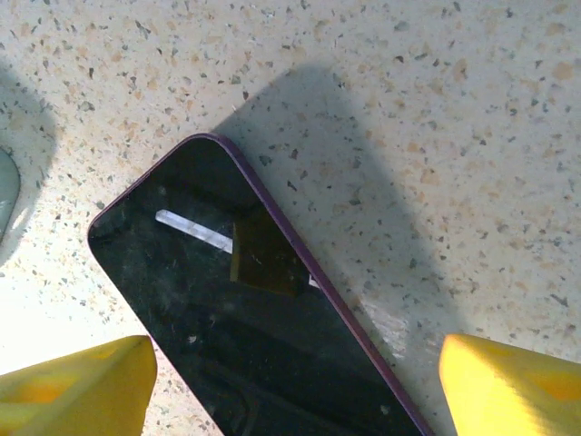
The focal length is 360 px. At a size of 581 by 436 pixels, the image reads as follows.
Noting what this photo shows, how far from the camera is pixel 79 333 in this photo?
0.157 m

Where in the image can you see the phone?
(246, 310)

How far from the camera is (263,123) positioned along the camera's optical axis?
0.113m

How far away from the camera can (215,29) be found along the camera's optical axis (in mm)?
110

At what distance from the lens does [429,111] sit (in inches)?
3.92

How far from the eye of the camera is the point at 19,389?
0.224 feet

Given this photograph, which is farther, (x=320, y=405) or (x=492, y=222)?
(x=320, y=405)

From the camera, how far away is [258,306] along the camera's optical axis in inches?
4.70

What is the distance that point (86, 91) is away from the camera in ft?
0.419

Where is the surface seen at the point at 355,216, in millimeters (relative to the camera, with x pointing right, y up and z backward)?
(20, 2, -112)

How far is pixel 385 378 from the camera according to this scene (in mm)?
116

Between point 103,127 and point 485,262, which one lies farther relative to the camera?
point 103,127

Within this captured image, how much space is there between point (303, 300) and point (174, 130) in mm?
72

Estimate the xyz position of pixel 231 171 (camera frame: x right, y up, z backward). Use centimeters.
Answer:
(-1.8, 1.6, -11.0)

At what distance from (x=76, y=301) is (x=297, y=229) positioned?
0.106m

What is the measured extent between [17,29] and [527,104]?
0.563 ft

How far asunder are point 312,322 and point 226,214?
0.045m

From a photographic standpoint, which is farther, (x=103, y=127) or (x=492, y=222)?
(x=103, y=127)
